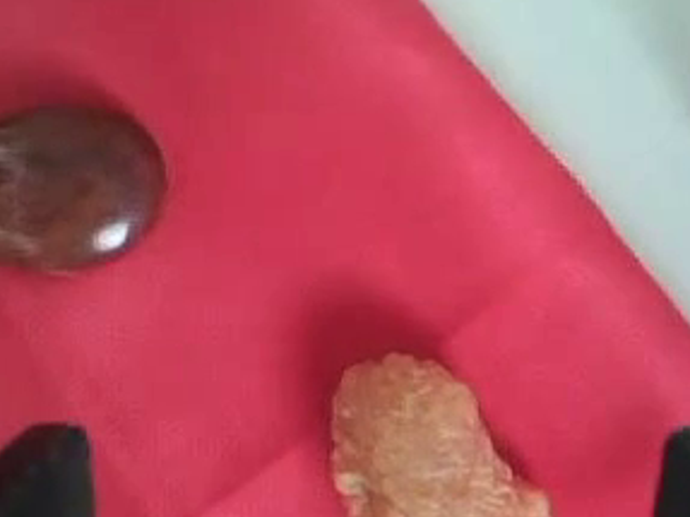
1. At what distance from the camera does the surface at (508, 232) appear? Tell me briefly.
Close to 27 centimeters.
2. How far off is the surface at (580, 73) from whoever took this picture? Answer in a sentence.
The depth is 28 centimeters.
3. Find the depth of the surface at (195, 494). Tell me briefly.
Close to 28 centimeters.
